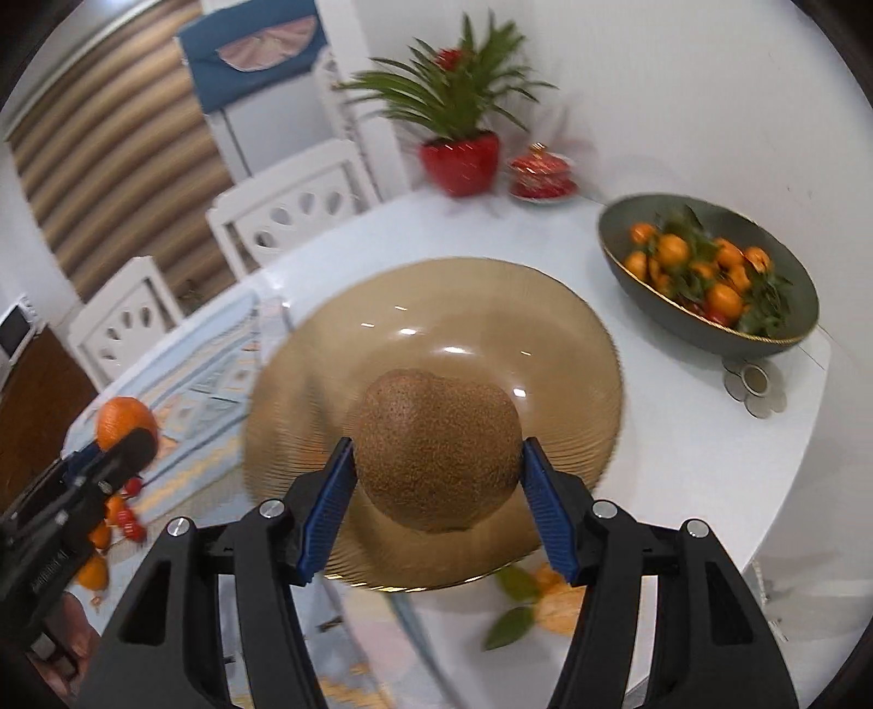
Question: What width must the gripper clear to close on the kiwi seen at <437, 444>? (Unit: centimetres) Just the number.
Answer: 5.7

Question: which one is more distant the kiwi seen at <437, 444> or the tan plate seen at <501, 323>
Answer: tan plate

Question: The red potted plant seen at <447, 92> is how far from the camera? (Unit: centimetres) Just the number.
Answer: 42.3

